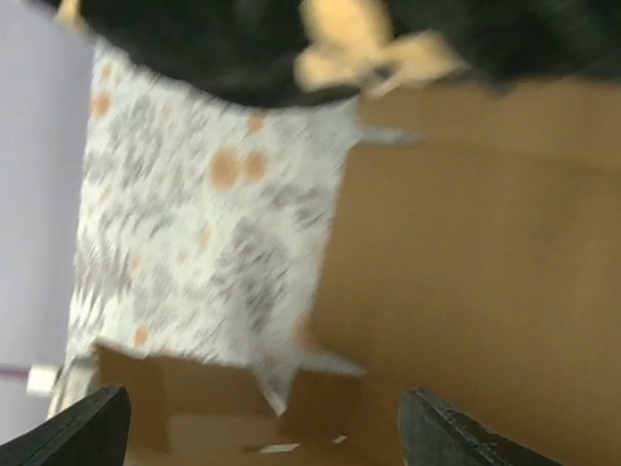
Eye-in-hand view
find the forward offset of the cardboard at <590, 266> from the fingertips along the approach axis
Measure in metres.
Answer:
Around 0.177m to go.
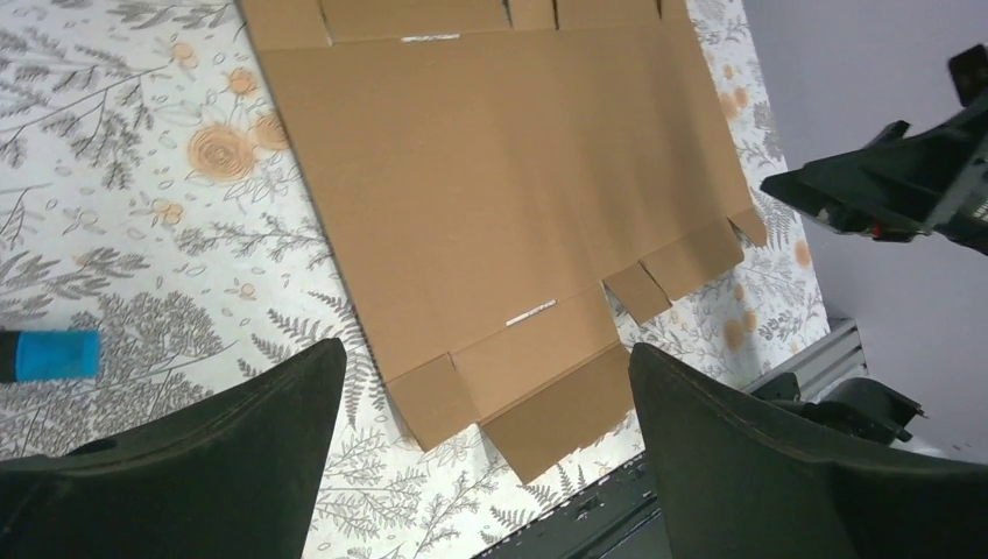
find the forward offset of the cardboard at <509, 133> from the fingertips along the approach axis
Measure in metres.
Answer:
Around 0.323m to go.
